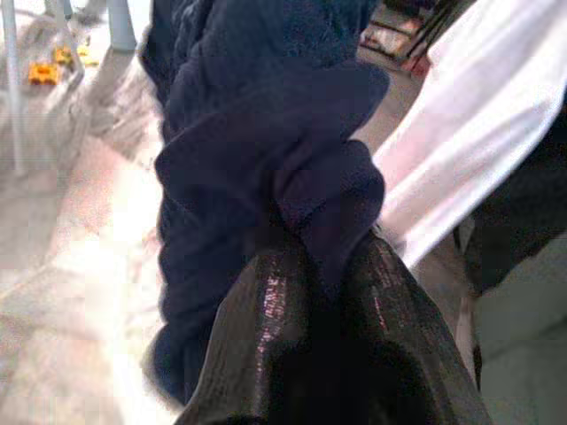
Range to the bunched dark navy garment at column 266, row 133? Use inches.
Its depth is about 3.4 in.
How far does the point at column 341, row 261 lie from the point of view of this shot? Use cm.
Looks like 6.8 cm.
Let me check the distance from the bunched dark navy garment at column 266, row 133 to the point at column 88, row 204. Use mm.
Close to 902 mm.
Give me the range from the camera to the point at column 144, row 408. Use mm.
I'd estimate 670 mm.
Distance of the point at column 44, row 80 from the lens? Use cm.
Somewhere near 103.0 cm.
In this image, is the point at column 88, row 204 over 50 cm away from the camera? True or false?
True
